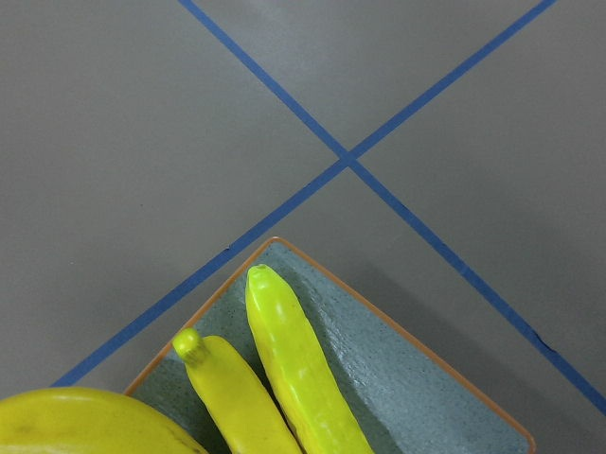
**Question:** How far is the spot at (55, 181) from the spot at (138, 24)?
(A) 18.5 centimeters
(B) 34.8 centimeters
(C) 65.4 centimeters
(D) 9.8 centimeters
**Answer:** (A)

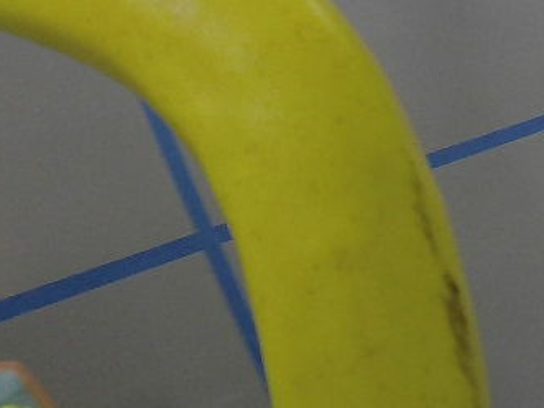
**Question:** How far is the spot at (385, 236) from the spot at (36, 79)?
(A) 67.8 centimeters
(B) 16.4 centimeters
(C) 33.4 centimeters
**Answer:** (C)

